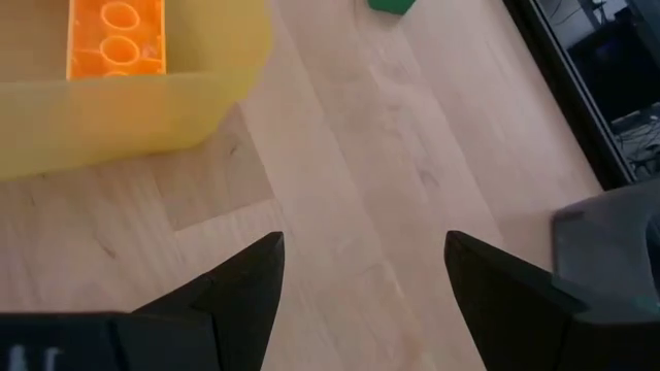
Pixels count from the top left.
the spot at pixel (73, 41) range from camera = 4.5 inches
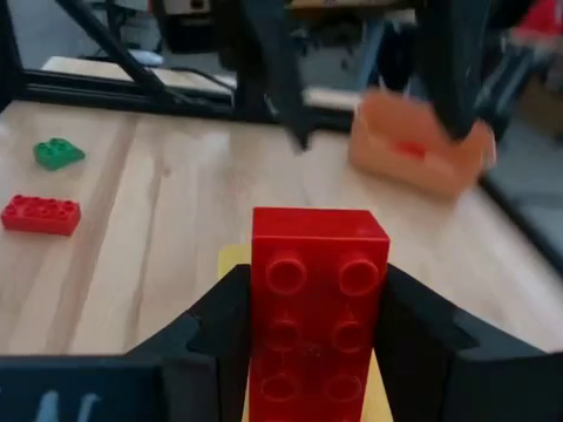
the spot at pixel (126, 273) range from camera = 13.6 inches
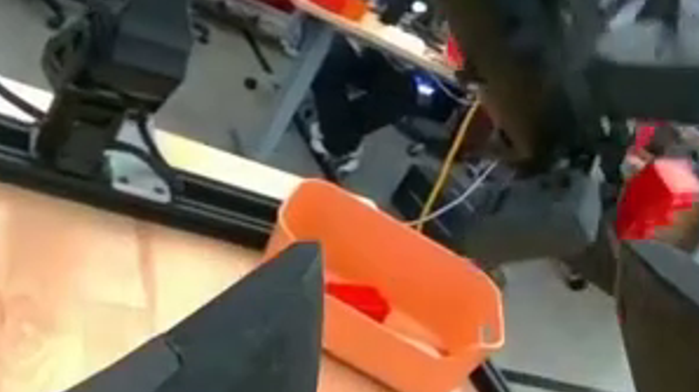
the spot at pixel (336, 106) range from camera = 131.5 inches
